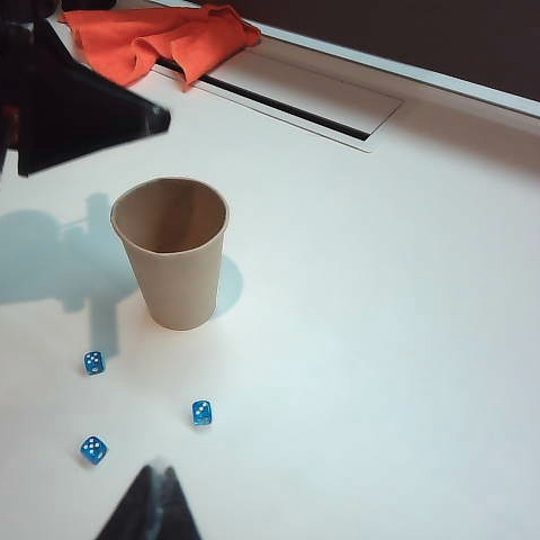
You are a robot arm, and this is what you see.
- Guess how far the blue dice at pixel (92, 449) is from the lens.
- About 310 mm
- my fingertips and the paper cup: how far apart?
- About 286 mm
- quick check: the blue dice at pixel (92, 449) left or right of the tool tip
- Left
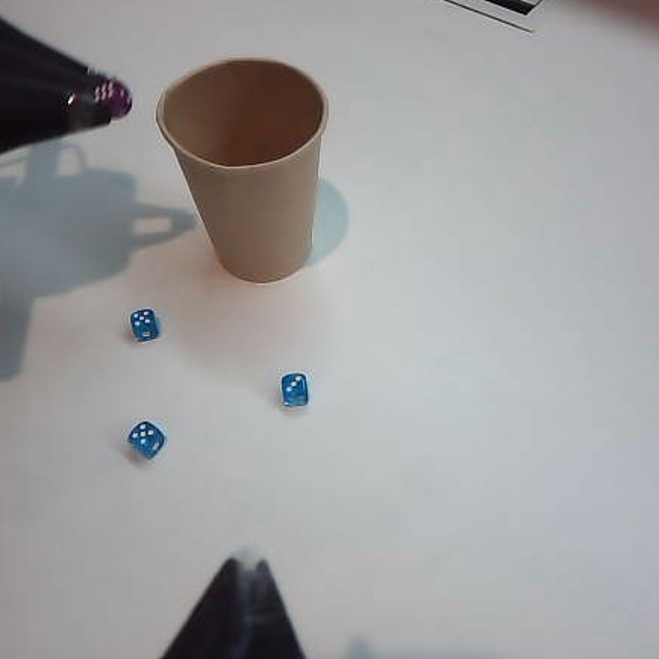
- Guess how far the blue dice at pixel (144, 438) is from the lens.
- About 304 mm
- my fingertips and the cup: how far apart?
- About 284 mm
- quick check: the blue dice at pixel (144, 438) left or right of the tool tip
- Left
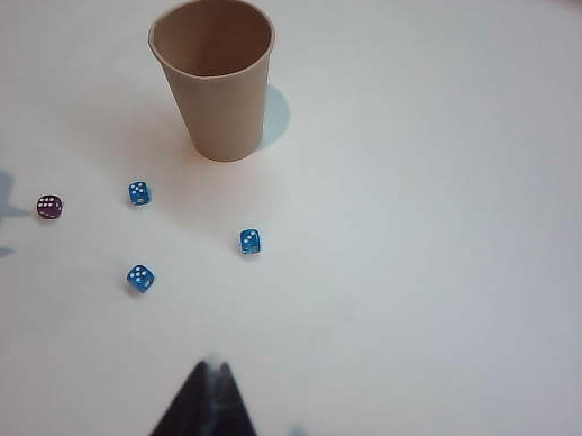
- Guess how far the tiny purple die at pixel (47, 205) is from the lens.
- About 338 mm
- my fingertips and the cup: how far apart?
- About 284 mm
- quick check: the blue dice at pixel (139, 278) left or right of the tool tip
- Left
